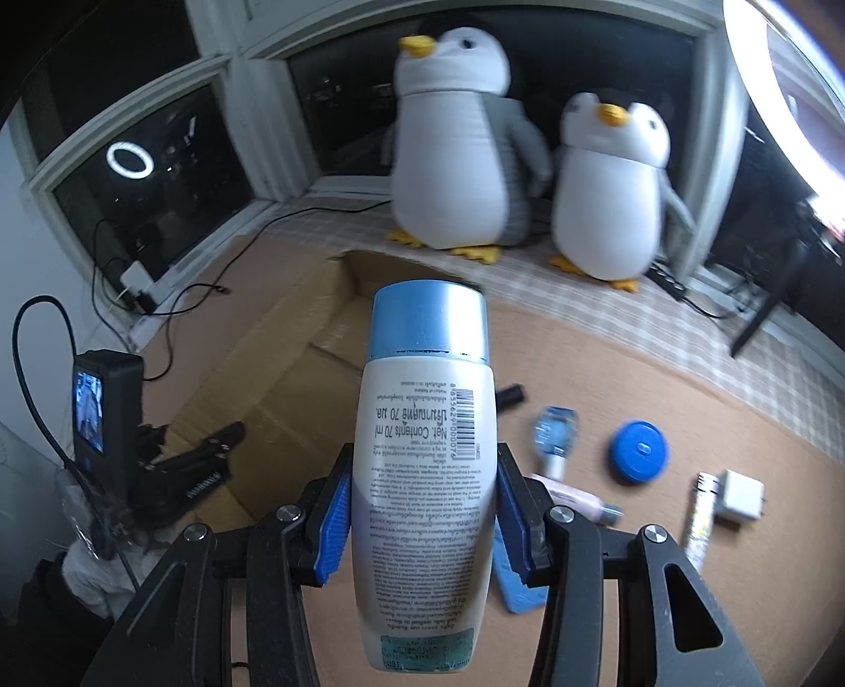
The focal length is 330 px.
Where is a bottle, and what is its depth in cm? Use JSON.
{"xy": [423, 463], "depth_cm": 9.1}
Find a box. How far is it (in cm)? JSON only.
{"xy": [289, 380], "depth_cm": 29.9}
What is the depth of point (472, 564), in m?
0.085
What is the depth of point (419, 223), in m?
0.360
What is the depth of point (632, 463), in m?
0.196
